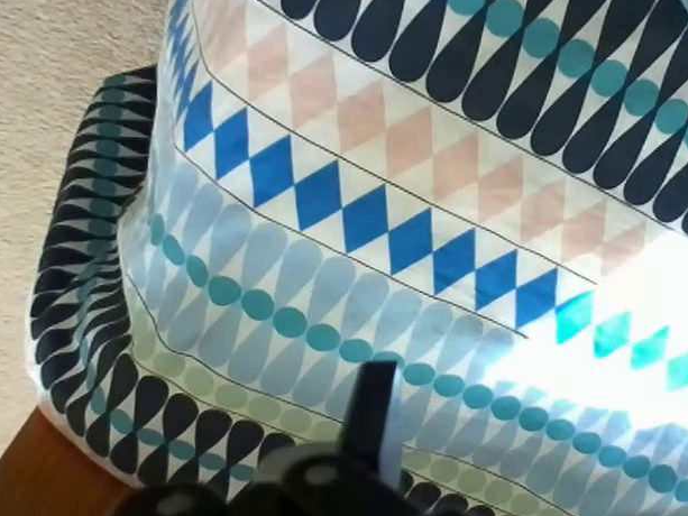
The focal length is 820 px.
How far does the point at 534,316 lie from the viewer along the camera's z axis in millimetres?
440

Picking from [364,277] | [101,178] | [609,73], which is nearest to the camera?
[609,73]

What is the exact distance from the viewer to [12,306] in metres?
1.234

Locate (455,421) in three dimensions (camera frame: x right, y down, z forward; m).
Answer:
(0.069, 0.101, 0.500)

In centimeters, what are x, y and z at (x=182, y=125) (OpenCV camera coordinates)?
(-8.0, -6.7, 43.9)

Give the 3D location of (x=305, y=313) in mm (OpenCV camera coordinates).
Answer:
(-19, 30, 452)

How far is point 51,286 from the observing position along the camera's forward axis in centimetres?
59.8

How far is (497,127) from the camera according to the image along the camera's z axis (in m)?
0.379

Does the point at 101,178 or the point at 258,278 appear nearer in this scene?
the point at 258,278

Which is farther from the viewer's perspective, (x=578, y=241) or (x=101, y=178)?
(x=101, y=178)

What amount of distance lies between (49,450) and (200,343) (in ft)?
0.475

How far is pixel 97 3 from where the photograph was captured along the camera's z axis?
1.007 meters

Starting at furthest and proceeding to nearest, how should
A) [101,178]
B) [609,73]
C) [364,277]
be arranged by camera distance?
[101,178] > [364,277] > [609,73]

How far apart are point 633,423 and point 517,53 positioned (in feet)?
0.820

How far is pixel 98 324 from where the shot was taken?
0.532 metres

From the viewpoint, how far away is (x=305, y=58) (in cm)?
38.6

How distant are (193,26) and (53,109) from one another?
66.8 centimetres

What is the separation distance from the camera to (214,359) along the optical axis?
0.470 m

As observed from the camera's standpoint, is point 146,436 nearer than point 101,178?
Yes

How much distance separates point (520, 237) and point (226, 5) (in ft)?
0.597

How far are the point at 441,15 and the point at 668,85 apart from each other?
105mm

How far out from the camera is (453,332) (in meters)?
0.451

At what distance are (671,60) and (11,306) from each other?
108.3 centimetres
